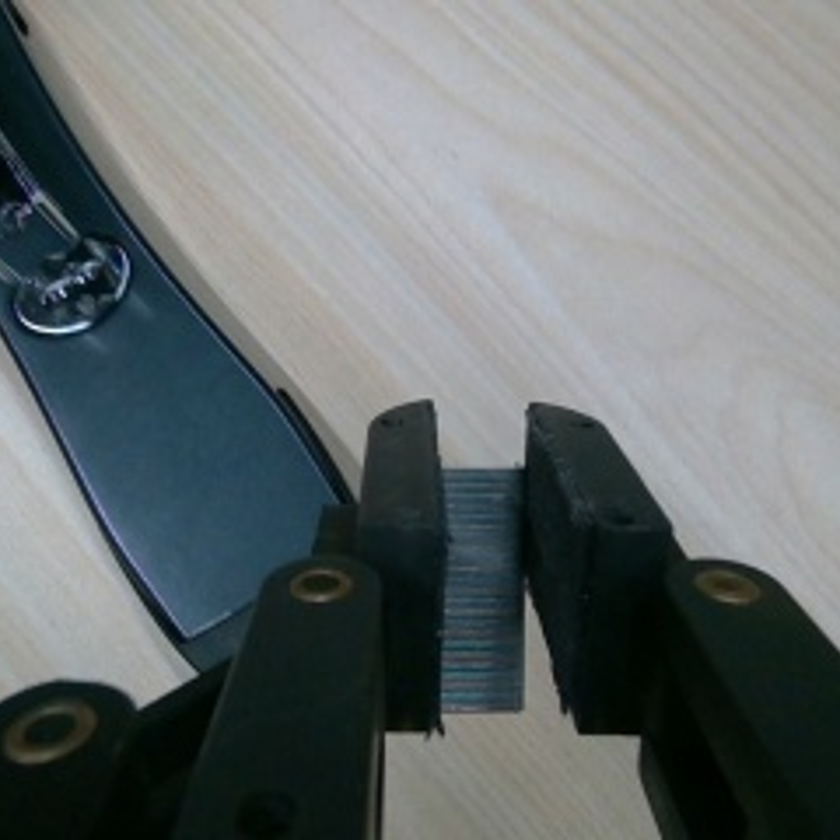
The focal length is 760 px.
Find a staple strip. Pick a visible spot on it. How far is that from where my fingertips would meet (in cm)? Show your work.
Where the fingertips would meet: at (475, 463), depth ≈ 11.2 cm
Staple strip: at (481, 582), depth ≈ 10.1 cm
Forward = object depth − fingertip depth = 10.1 − 11.2 = -1.1 cm
Right of the fingertips ≈ 0.0 cm
Down from the fingertips ≈ 1.5 cm
Total distance = √(forward² + right² + down²) = √((-1.1)² + 0.0² + 1.5²) = 1.9 cm
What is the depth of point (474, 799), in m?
0.16
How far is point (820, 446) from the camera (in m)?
0.18
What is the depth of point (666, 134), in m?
0.20
